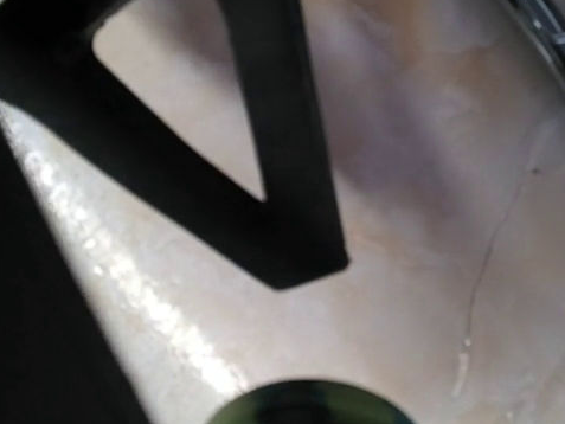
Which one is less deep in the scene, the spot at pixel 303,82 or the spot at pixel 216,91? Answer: the spot at pixel 303,82
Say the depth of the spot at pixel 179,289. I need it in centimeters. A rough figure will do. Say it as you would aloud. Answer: seventeen centimetres
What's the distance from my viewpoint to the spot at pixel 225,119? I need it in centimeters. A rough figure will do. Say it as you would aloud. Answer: sixteen centimetres
